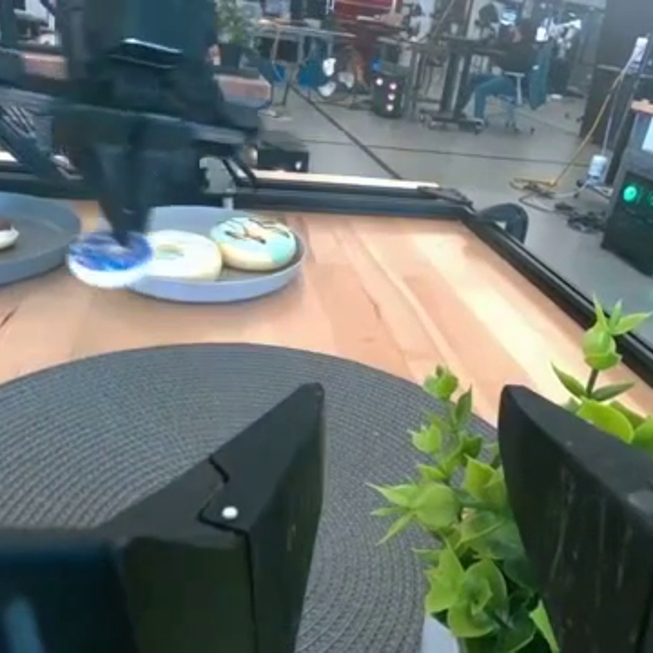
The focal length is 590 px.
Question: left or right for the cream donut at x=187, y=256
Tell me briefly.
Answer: It's left for the cream donut at x=187, y=256.

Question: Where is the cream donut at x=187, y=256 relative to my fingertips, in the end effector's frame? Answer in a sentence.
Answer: Go 15.0 cm to the left, 6.1 cm down and 37.7 cm forward.

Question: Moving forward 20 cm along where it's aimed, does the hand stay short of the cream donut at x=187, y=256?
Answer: yep

